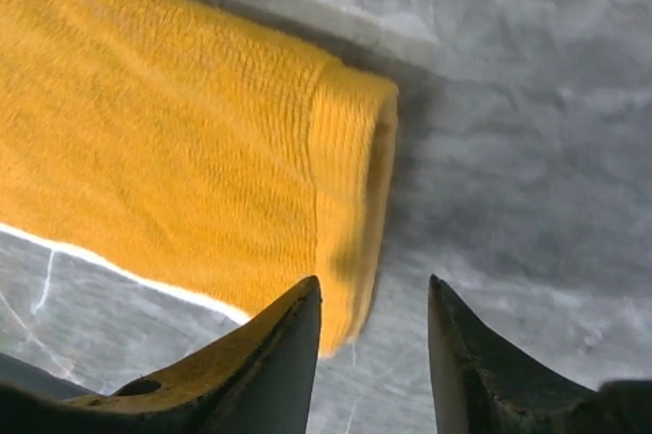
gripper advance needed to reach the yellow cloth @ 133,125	0.031 metres
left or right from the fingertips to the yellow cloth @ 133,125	Left
